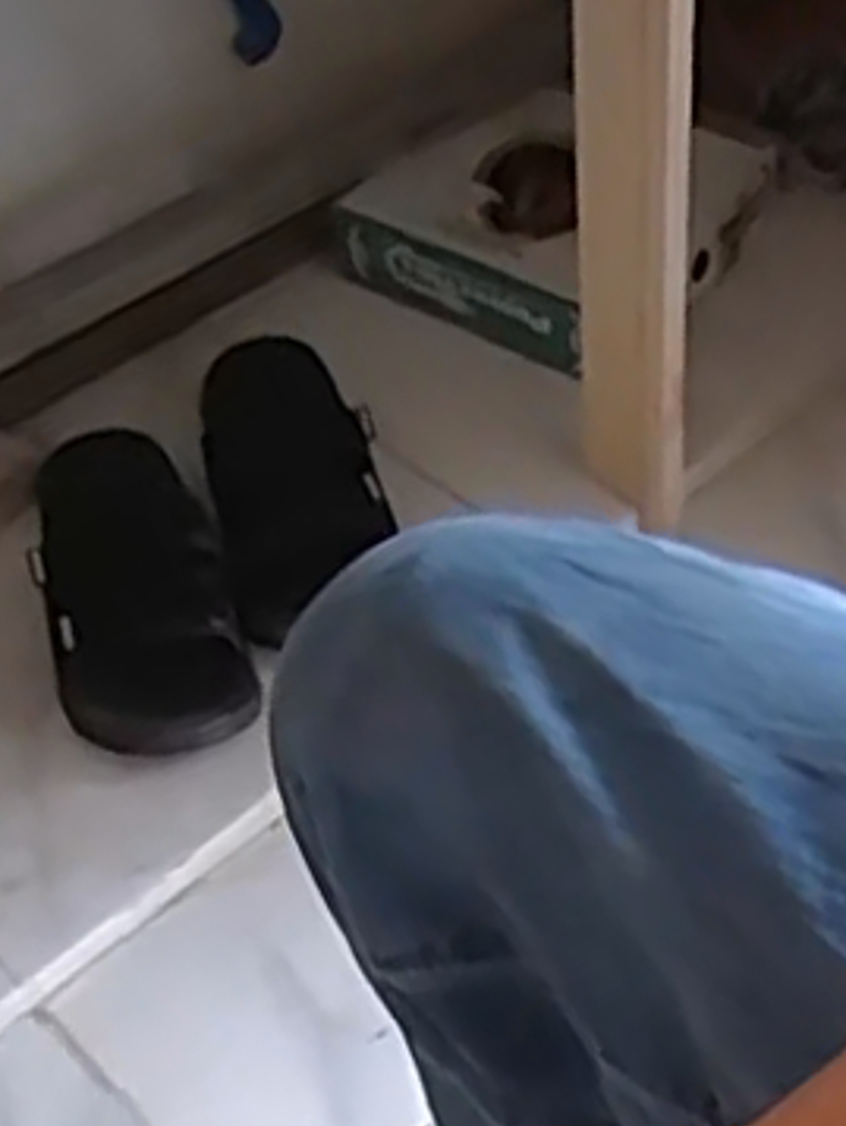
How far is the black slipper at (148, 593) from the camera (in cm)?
102.9
